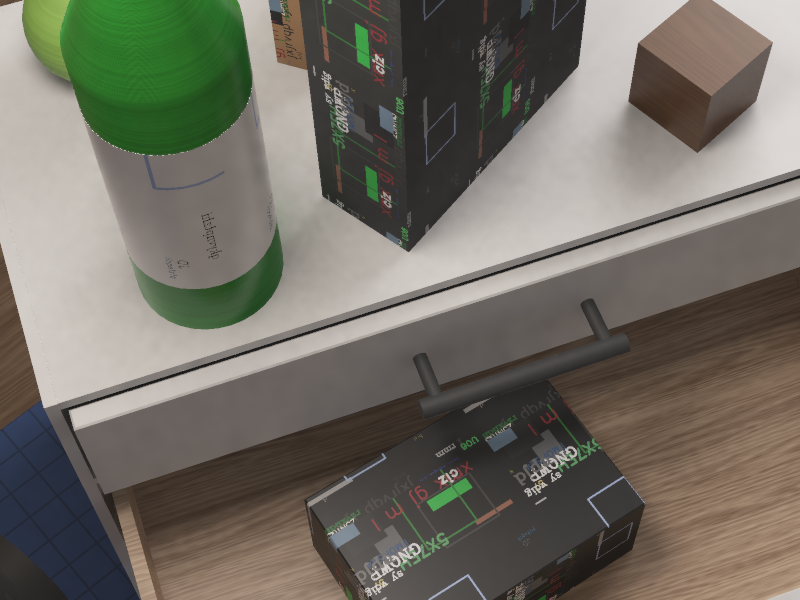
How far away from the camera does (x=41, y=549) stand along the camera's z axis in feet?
3.98

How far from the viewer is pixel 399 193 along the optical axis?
2.475 feet

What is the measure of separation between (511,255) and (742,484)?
23.6cm

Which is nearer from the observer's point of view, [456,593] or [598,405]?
[456,593]

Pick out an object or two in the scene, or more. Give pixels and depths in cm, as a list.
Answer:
- cube [698, 71]: 79.0 cm

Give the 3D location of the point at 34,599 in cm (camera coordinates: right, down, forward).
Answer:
(-24.7, 20.2, 103.7)

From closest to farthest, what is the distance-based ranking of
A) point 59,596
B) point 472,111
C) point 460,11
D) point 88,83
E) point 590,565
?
1. point 88,83
2. point 460,11
3. point 472,111
4. point 590,565
5. point 59,596

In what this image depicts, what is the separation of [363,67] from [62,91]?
24.0 cm

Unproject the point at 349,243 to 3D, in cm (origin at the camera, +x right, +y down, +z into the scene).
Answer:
(-2.6, -2.9, 80.1)

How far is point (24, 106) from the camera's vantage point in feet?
2.79

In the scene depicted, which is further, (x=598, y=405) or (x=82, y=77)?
(x=598, y=405)

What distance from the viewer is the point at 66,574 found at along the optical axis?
1203mm

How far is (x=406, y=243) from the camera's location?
79.0 cm

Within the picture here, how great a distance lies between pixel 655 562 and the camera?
898mm

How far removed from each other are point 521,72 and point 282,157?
0.454 ft

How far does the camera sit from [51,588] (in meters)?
1.04

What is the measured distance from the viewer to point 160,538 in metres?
0.91

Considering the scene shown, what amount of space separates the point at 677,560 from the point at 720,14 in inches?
12.42
